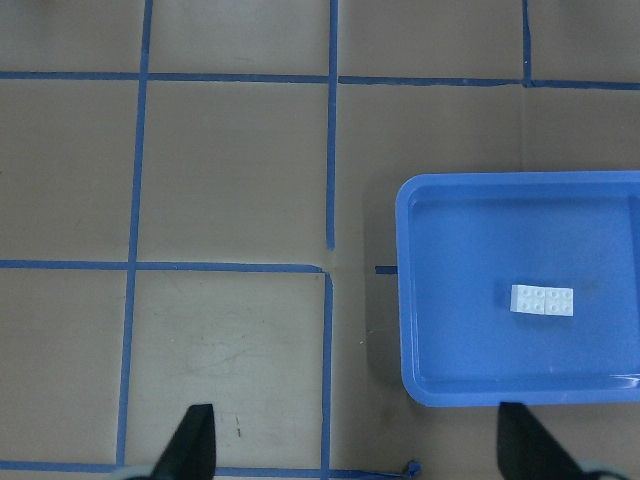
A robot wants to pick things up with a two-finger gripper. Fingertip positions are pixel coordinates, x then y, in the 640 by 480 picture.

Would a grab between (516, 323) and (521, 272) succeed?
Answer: Yes

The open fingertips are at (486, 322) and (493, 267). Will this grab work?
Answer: No

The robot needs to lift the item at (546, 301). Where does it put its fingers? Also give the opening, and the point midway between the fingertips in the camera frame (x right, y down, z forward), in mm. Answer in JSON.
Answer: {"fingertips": [[537, 322], [539, 278]], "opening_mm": 52, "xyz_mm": [256, 73, 552]}

